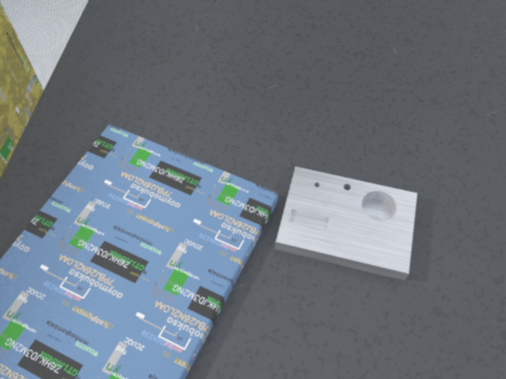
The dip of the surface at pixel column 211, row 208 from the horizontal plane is 0 deg.
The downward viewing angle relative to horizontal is 58 deg.
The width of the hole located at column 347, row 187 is 0.6 cm.
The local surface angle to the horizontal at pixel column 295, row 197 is 0 deg.
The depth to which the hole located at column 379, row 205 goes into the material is 1.2 cm.
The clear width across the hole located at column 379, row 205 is 2.5 cm.
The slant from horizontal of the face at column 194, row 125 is 0 deg.
